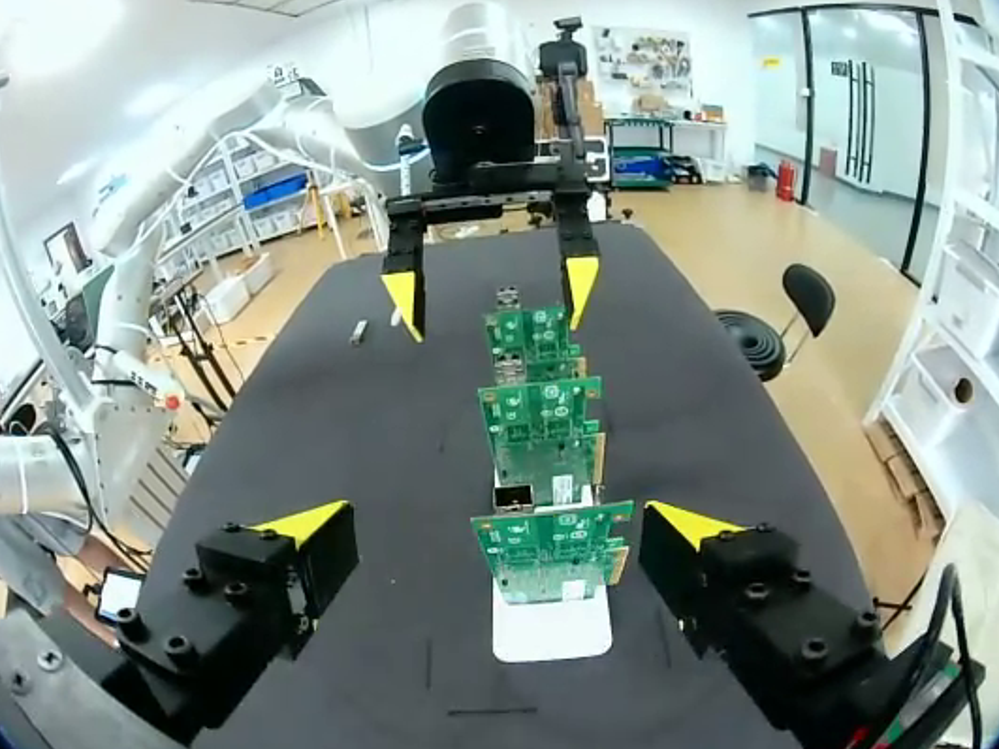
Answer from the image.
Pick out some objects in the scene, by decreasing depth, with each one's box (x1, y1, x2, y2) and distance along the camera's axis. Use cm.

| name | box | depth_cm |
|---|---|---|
| red fire extinguisher | [777, 160, 796, 201] | 298.2 |
| white storage bin | [207, 277, 250, 324] | 250.2 |
| black stool | [715, 263, 835, 382] | 87.5 |
| green circuit board | [485, 307, 587, 384] | 28.1 |
| green circuit board | [480, 378, 604, 506] | 23.1 |
| white plastic stand | [491, 486, 611, 662] | 22.3 |
| green circuit board | [472, 502, 634, 604] | 17.2 |

